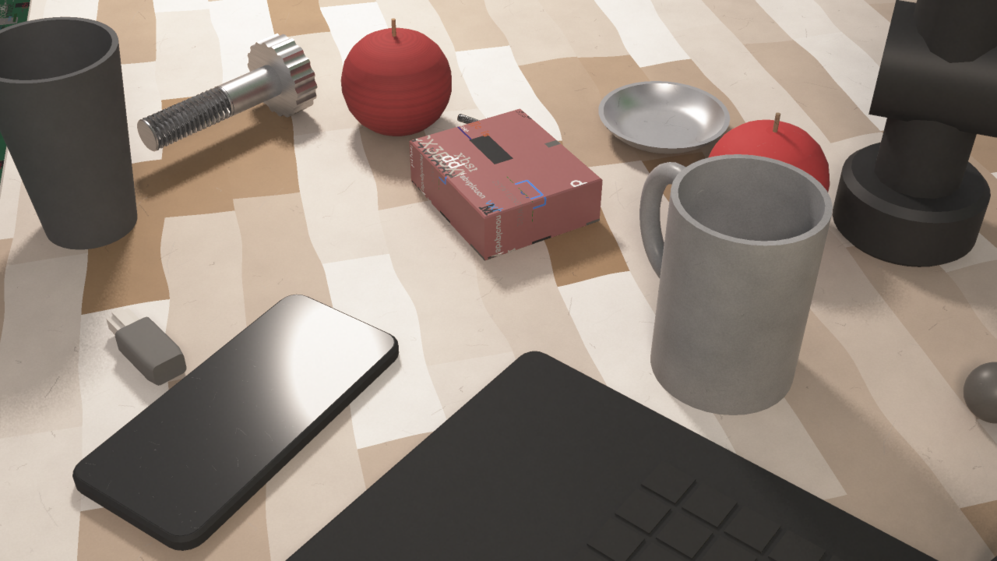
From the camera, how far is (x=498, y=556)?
432 mm

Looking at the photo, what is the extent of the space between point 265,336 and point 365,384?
56 mm

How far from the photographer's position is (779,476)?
480 mm

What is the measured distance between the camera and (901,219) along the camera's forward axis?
0.572 metres

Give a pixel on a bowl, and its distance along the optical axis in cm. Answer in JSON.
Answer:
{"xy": [664, 116], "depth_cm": 70.0}

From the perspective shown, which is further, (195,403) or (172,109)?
(172,109)

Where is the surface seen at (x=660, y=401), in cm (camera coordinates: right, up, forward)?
(7.3, -5.4, 51.4)

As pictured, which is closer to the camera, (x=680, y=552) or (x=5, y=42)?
(x=680, y=552)

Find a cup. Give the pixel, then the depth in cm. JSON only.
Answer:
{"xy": [68, 128], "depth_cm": 54.7}

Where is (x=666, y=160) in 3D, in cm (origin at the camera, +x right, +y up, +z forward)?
(9.8, 7.0, 66.9)

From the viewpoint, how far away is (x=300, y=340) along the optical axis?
53.2cm

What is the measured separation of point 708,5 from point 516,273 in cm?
34.4

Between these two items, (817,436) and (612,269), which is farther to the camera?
(612,269)

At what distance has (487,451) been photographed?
1.554ft

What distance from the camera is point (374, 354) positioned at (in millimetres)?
525

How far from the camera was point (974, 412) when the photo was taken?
499 mm

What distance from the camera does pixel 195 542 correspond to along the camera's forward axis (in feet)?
1.462

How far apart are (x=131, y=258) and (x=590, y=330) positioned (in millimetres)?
241

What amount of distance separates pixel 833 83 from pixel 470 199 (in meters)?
0.291
